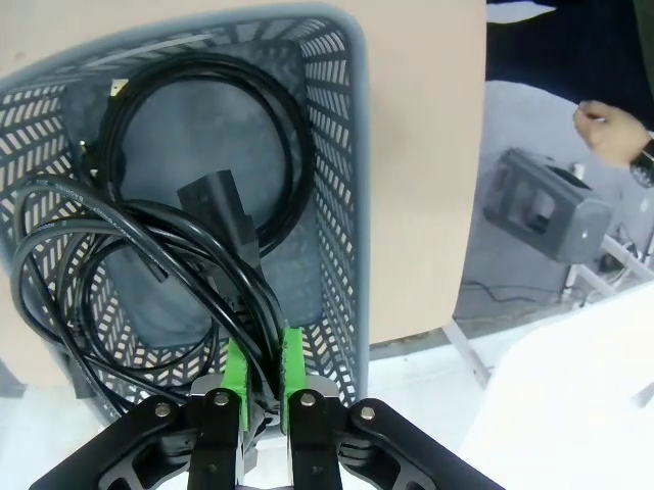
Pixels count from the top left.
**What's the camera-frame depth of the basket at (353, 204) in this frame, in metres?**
about 0.208 metres

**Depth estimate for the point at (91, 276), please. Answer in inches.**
about 9.5 inches

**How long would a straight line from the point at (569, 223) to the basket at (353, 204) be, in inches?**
about 45.6 inches

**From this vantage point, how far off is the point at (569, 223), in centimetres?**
about 105.4 centimetres

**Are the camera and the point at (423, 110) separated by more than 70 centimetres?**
no

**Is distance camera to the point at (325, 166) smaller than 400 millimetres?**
yes

